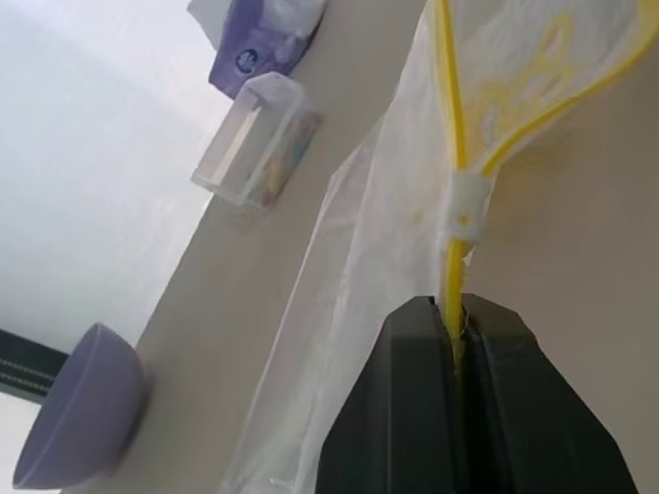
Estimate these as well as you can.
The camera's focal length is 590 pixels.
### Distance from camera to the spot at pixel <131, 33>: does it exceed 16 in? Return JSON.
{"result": true}

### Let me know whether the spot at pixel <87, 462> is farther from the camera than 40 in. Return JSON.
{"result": false}

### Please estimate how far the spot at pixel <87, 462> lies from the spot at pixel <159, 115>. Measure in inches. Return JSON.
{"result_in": 19.0}

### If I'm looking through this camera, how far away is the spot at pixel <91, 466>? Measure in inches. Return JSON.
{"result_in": 18.5}

